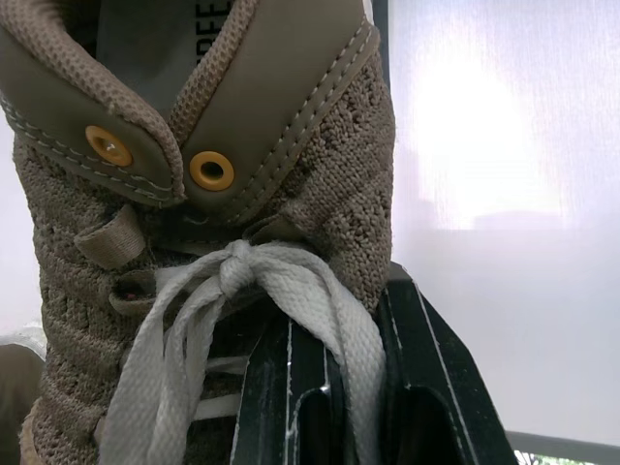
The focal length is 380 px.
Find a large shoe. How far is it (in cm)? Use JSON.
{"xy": [160, 191], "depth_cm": 7.1}
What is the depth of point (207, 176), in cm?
7.4
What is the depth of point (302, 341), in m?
0.067
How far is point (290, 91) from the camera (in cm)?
6.8
